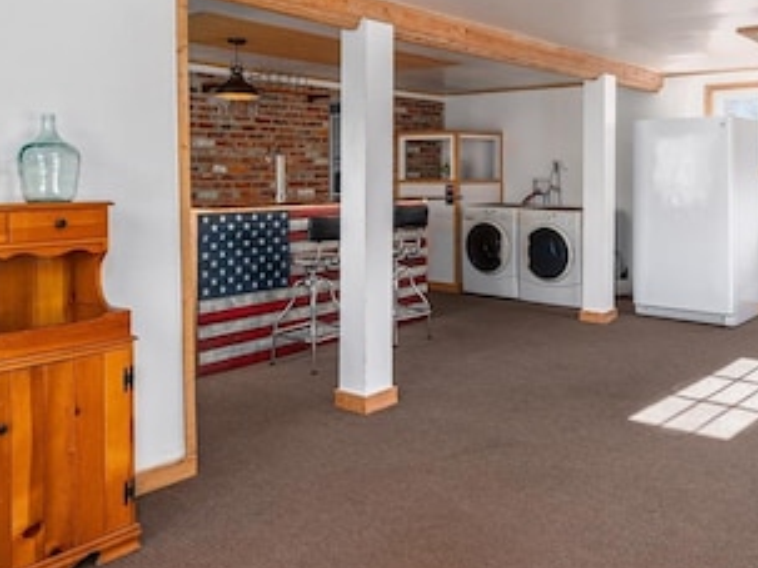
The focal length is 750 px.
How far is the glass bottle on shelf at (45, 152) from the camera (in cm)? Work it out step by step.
Endpoints: (49, 113), (49, 202)
Physical span ≈ 29.8 cm
Span in the image = 202 - 113 = 89 px
Distance = focal length × physical span / span in the image = 750 × 29.8 / 89 = 251.1 cm
